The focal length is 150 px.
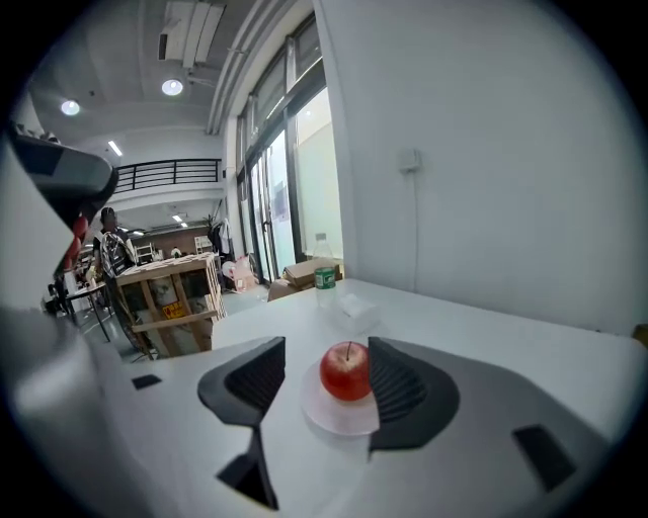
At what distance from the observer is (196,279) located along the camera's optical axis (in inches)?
27.16

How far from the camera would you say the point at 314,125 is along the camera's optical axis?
1236 millimetres

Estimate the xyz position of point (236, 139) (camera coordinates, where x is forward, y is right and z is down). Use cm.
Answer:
(305.9, -230.8, -312.5)

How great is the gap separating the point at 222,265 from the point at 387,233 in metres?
3.310

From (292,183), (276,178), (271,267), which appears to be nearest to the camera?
(292,183)

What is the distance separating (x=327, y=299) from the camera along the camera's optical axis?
1.416 feet

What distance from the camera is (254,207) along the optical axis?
8.761 ft

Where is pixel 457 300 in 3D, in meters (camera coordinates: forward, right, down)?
(0.424, 0.458, 0.147)

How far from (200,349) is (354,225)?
3.947 feet

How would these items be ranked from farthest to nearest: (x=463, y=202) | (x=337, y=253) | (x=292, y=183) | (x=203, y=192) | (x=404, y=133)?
1. (x=203, y=192)
2. (x=292, y=183)
3. (x=337, y=253)
4. (x=404, y=133)
5. (x=463, y=202)

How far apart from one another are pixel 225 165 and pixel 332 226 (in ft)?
12.398

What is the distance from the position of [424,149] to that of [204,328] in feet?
4.664

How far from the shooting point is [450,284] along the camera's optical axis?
17.41 inches

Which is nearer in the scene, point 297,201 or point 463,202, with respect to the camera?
point 463,202

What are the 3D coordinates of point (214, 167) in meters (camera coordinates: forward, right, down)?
(3.690, -3.406, -2.812)

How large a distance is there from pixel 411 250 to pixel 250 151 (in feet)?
9.939

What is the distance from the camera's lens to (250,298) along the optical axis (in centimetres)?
244.0

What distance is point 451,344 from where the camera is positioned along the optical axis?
227 mm

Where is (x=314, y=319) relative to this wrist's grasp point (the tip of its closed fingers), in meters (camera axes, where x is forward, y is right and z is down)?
(0.290, -0.021, 0.111)

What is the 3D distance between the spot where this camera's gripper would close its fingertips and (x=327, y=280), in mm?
317

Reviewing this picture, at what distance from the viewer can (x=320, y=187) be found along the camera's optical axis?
132.0cm

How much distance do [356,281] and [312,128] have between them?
1557 millimetres

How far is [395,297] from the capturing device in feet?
1.537

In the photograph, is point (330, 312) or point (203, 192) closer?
point (330, 312)

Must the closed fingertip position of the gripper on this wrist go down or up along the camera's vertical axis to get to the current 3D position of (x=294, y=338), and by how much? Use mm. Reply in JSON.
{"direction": "down", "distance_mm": 131}

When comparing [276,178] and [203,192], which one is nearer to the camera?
[276,178]

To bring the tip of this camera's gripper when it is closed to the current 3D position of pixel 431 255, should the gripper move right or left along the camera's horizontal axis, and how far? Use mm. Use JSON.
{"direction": "right", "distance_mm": 390}
